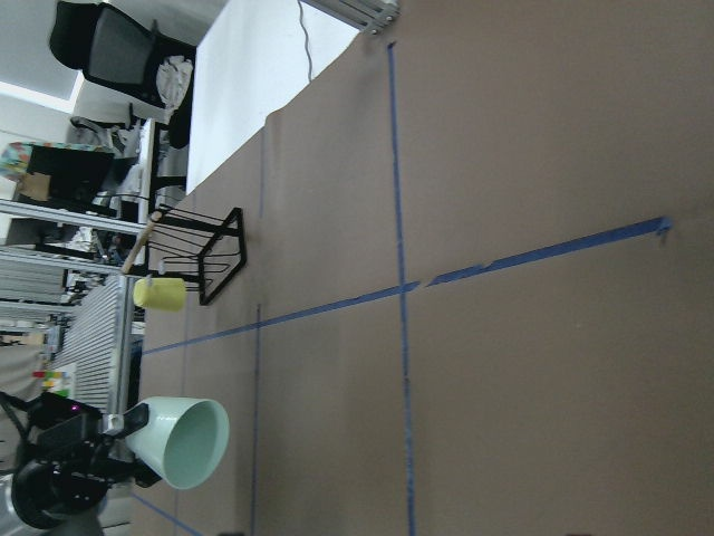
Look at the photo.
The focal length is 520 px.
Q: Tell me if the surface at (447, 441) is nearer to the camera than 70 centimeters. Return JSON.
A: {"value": true}
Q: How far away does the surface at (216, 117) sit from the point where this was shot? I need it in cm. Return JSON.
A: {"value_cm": 160.4}
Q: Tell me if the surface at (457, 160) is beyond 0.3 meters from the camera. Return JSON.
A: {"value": true}
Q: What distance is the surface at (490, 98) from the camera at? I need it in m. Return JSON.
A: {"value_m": 0.551}
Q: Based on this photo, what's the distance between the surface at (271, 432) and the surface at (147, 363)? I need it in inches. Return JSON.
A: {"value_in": 32.0}
